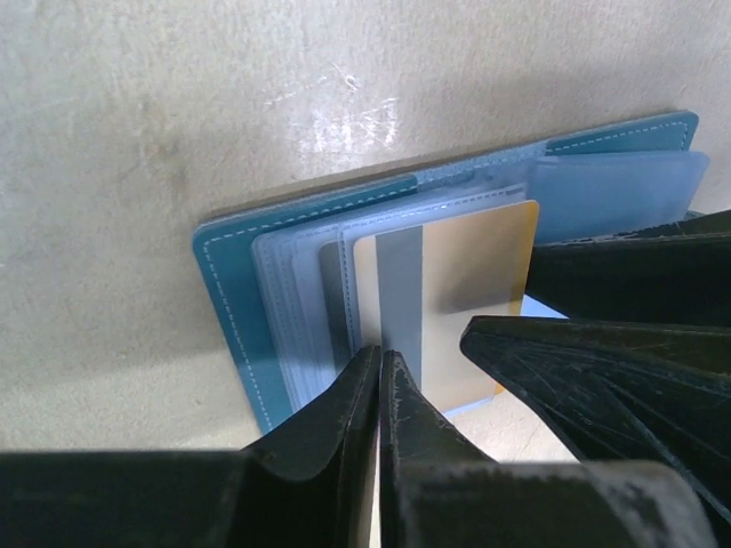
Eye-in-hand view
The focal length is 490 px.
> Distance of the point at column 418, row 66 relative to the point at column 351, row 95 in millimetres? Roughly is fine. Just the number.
18
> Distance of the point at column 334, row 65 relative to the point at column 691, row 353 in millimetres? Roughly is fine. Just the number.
98
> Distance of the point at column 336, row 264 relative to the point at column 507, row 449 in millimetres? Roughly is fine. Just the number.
173
